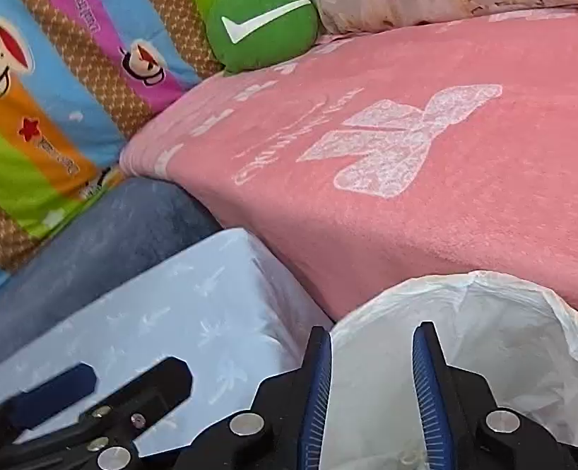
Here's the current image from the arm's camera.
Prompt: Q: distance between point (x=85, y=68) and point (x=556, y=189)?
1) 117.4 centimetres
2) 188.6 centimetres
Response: 1)

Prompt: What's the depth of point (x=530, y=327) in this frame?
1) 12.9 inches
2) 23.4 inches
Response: 1)

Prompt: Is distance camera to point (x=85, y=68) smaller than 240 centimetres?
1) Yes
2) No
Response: 1)

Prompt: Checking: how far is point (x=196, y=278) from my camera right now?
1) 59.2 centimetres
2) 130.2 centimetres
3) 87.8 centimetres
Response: 1)

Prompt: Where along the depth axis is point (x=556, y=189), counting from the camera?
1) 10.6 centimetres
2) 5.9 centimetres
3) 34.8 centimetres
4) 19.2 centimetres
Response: 3)

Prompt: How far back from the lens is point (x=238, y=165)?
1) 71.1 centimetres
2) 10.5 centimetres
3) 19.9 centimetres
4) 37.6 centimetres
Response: 1)

